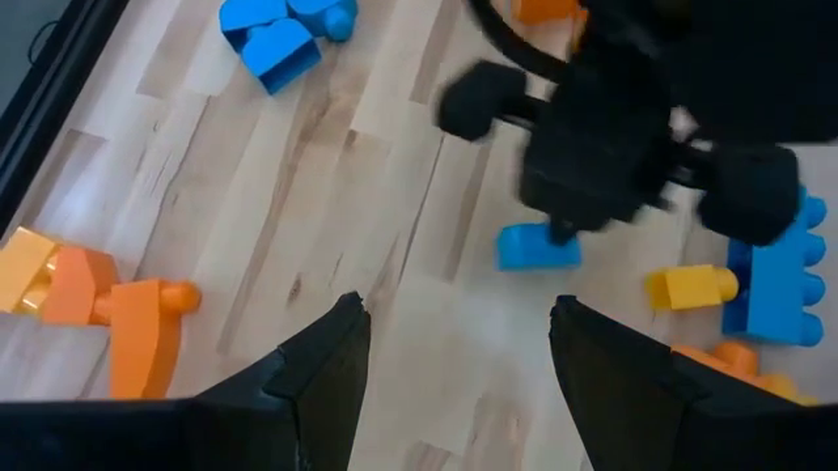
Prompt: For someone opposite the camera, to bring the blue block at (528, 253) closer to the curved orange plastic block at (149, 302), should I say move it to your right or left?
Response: Right

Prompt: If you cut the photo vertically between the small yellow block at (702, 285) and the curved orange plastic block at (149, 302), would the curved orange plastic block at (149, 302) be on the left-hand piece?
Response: Yes

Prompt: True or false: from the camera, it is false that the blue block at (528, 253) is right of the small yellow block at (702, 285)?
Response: True

